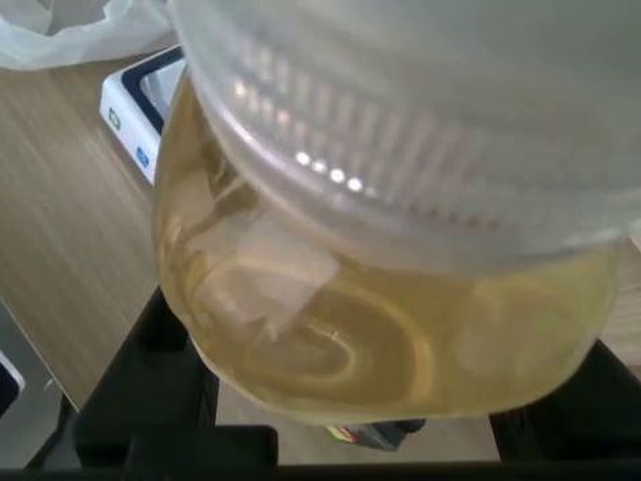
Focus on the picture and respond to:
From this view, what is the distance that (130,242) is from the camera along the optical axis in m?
0.389

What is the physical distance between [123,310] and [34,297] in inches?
2.74

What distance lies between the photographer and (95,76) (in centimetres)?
42.1

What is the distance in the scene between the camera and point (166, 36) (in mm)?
424

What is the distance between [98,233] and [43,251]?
4.6cm

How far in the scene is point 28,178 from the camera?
0.367 metres

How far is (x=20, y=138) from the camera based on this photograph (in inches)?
14.72

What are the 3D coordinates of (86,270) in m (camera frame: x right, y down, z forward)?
(-0.202, 0.026, 0.367)

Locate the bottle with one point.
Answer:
(394, 321)

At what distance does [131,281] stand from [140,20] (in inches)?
9.41

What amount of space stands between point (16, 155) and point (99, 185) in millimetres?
71

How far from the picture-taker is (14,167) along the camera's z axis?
14.34 inches

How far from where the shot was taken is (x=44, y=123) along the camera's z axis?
386 mm

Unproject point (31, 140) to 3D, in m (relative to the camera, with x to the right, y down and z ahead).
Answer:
(-0.259, -0.089, 0.377)

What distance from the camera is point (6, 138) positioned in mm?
368
